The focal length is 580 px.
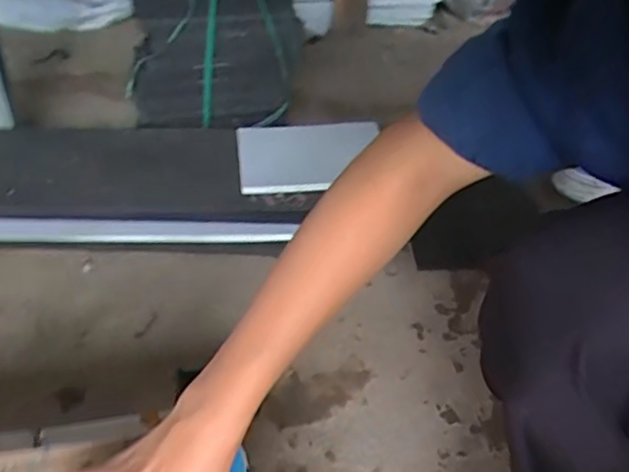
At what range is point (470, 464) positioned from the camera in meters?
0.62

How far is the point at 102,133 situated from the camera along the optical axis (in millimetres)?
997

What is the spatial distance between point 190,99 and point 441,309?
2.063 feet

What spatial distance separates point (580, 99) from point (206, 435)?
0.26 metres

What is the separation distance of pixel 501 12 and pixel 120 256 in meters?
1.60

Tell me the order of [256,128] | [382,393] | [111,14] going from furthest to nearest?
[111,14] → [256,128] → [382,393]

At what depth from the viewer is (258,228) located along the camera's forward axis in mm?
848

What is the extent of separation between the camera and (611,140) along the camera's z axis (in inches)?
10.39

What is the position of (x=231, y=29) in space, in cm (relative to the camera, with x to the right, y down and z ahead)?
(-15.4, -38.1, 107.7)

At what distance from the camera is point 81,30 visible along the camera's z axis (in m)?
1.81

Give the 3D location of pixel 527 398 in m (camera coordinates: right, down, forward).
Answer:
(0.098, 0.075, 0.270)

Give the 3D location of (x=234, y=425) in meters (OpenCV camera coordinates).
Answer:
(-0.046, 0.110, 0.339)

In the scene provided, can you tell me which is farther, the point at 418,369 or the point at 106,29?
the point at 106,29

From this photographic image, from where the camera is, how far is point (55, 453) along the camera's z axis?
16.11 inches

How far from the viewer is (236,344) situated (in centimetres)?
35.1

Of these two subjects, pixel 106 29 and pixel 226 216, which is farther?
pixel 106 29

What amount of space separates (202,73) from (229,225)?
37.8cm

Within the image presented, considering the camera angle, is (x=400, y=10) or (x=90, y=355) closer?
(x=90, y=355)

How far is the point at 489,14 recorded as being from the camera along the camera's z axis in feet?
6.19

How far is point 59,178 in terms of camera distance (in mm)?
963

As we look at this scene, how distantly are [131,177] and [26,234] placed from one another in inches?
9.65

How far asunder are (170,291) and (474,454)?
0.43m

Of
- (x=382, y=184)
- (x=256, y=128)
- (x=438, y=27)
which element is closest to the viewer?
(x=382, y=184)
